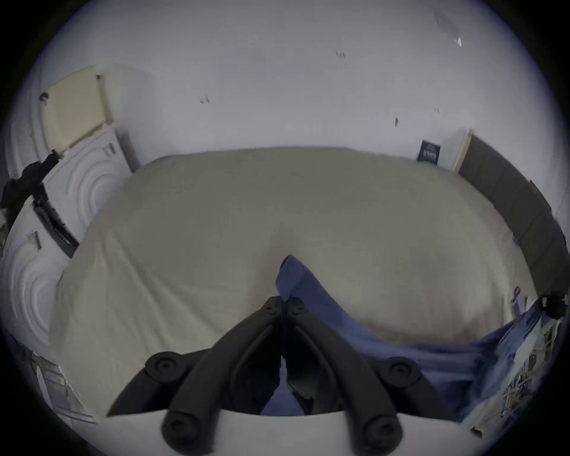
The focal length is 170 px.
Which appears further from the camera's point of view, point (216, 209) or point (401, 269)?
point (216, 209)

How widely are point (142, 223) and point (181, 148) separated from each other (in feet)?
2.02

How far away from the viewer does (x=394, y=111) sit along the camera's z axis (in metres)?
0.60

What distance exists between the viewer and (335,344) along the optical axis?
0.198 feet

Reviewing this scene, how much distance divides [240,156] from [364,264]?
63.9 cm

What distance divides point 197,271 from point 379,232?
0.41m

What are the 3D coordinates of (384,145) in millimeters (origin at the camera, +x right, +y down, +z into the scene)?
(536, -456, 743)

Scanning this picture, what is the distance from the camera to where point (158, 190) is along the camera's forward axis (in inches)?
19.87

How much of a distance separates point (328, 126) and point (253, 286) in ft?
2.58

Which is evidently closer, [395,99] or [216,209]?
[216,209]

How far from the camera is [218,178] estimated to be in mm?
538

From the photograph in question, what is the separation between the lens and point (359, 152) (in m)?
0.73

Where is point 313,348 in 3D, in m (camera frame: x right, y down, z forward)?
(0.012, 0.052, 0.061)

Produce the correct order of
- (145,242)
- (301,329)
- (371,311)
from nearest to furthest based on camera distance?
(301,329) < (371,311) < (145,242)

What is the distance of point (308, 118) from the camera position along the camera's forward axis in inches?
27.01

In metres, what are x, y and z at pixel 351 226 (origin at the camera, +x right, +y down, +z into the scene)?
(0.156, -0.006, 0.375)

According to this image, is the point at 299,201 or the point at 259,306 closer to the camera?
the point at 259,306

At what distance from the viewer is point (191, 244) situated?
338 millimetres

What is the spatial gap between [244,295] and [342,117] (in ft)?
2.75

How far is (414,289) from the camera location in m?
0.26

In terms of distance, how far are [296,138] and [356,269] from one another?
70.3 centimetres

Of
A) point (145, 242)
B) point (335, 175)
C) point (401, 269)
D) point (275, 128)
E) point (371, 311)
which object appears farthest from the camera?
point (275, 128)

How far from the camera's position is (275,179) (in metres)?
0.52
